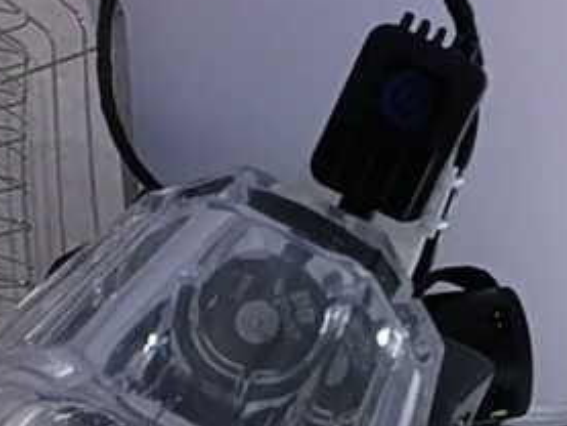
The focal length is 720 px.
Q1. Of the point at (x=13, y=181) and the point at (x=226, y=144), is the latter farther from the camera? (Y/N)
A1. Y.

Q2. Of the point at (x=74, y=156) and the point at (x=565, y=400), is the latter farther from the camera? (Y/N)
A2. Y.

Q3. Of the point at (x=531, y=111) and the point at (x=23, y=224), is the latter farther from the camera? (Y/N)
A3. N.

